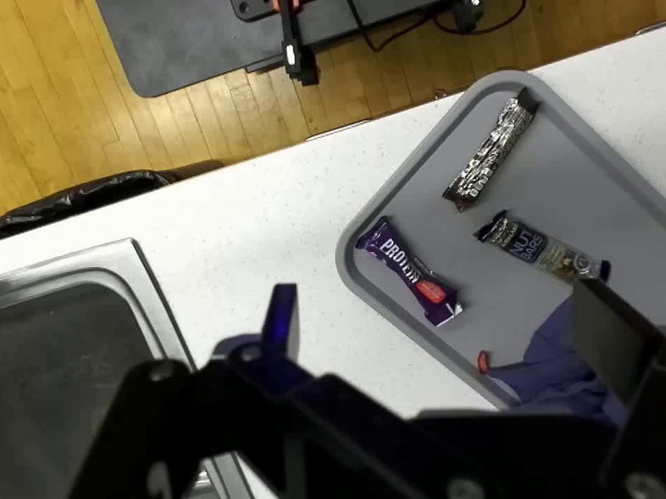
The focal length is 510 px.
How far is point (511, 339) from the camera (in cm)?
61.8
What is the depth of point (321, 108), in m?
1.373
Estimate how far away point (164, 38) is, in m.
0.566
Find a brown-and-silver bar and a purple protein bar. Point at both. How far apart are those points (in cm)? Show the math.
Brown-and-silver bar: at (493, 153), depth: about 52.8 cm
Purple protein bar: at (412, 271), depth: about 56.9 cm
Difference across the image: about 14.8 cm
Depth difference = 56.9 - 52.8 = 4.1 cm
Distance = sqrt(difference across the image^2 + depth difference^2) = sqrt(14.8^2 + 4.1^2) = 15.4 cm
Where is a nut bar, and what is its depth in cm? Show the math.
Pixel: (544, 245)
Edges: (537, 266), (551, 236)
Apparent span = sqrt((551 - 537)^2 + (266 - 236)^2) = 33 px
True span: about 3.7 cm
Distance = focal length * true span / apparent span = 510 * 3.7 / 33 = 57.2 cm
